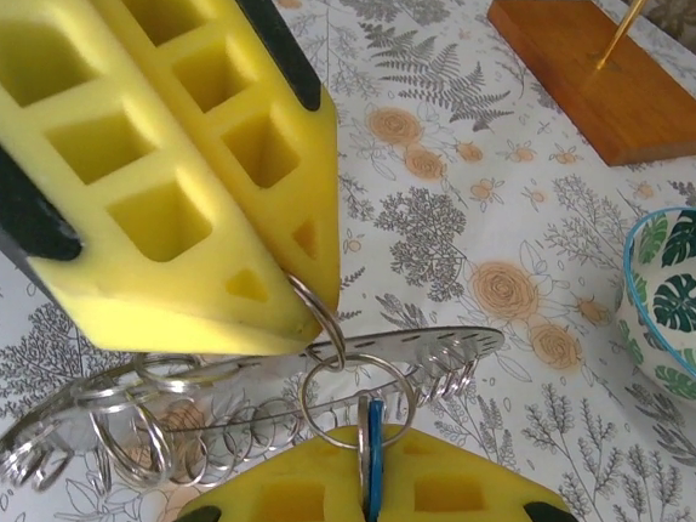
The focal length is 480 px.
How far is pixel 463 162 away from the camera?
0.334 metres

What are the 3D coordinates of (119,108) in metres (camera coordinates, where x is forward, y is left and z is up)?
(0.062, 0.030, 0.020)

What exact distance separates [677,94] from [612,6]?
193mm

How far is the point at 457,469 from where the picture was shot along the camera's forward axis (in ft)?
0.232

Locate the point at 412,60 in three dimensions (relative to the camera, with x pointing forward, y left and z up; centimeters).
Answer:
(40.1, -5.5, 17.0)

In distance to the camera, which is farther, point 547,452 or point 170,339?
point 547,452

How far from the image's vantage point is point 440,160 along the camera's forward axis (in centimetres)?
33.2

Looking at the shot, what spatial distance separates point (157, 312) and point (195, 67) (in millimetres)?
36

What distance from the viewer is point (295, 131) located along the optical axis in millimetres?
76

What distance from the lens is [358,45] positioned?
40.1 centimetres

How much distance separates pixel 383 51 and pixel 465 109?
9.1 cm

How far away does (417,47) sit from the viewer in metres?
0.412

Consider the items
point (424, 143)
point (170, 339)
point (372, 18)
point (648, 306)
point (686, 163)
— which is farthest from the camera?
point (372, 18)

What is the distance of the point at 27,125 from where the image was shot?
0.057 meters

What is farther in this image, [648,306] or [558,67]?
[558,67]

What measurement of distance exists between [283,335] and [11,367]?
20.2 centimetres

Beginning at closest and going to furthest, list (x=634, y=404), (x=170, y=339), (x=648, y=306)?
(x=170, y=339)
(x=634, y=404)
(x=648, y=306)

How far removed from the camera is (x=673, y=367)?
0.204 meters

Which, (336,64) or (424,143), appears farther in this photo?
(336,64)

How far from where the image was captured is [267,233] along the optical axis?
0.233ft

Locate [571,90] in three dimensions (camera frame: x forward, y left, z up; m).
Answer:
(0.382, -0.183, 0.140)

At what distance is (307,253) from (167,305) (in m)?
0.024

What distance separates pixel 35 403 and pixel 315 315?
19.1 cm
